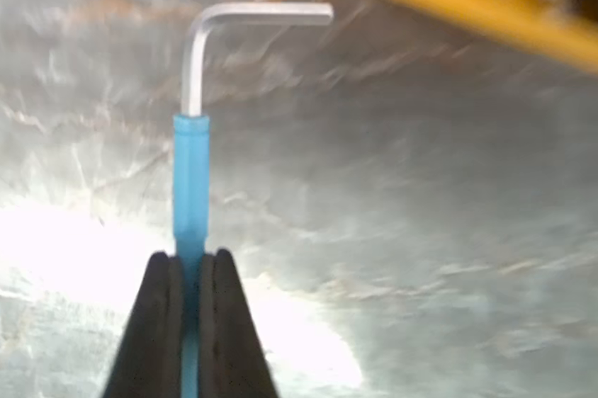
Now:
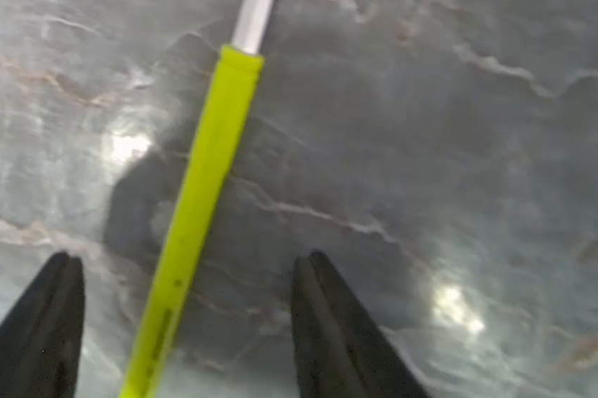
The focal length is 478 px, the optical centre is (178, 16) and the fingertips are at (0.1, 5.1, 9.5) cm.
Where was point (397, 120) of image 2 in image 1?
out of view
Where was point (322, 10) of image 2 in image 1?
out of view
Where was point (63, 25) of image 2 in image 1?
out of view
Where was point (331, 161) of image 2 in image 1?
out of view
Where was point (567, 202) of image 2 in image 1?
[57, 184]
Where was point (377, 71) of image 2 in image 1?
out of view
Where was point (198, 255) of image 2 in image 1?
out of view
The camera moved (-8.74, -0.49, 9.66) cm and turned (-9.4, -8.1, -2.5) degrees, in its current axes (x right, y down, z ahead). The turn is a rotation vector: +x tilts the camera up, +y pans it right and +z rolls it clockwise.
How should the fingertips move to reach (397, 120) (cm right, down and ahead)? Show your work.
Match in image 1: out of view, so can't triangulate
Estimated depth ≈ 8.9 cm
Right of the camera = (x − centre x) × depth ÷ focal length = (397 − 178) × 8.9 ÷ 478 = 4.1 cm
Down from the camera = (y − centre y) × depth ÷ focal length = (120 − 16) × 8.9 ÷ 478 = 1.9 cm
Offset = (right, down, depth) − fingertips = (4.1, 1.9, 8.9) − (0.1, 5.1, 9.5) = (4.0, -3.2, -0.6) cm
Between the fingers? no
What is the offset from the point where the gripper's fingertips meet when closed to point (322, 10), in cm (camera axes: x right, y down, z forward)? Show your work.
Match in image 1: out of view, so can't triangulate
Estimated depth ≈ 9.0 cm
Right of the camera = (x − centre x) × depth ÷ focal length = (322 − 178) × 9.0 ÷ 478 = 2.7 cm
Down from the camera = (y − centre y) × depth ÷ focal length = (10 − 16) × 9.0 ÷ 478 = -0.1 cm
Offset = (right, down, depth) − fingertips = (2.7, -0.1, 9.0) − (0.1, 5.1, 9.5) = (2.6, -5.2, -0.5) cm
Between the fingers? no
